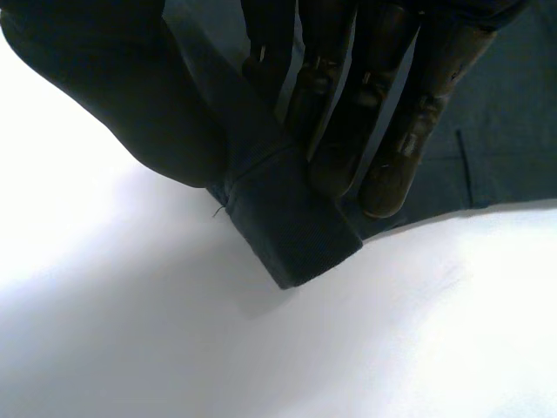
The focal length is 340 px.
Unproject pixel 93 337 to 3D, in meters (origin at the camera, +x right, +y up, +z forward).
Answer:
(-0.116, -0.084, 0.216)

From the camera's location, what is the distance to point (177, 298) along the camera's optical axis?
229 mm

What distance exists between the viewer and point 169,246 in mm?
237

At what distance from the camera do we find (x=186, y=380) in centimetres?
21.7

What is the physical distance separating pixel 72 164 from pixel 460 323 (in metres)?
0.307

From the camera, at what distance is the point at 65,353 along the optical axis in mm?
212

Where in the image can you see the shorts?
[291,232]

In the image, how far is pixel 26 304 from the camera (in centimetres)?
21.5

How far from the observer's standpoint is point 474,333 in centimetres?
25.4

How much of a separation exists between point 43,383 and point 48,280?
0.201ft

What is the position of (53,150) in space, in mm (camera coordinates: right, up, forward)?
(-158, 40, 243)

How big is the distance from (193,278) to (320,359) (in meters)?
0.102

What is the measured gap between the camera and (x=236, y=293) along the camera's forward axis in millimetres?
236

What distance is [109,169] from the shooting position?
245mm

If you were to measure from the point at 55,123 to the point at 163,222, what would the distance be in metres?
0.109
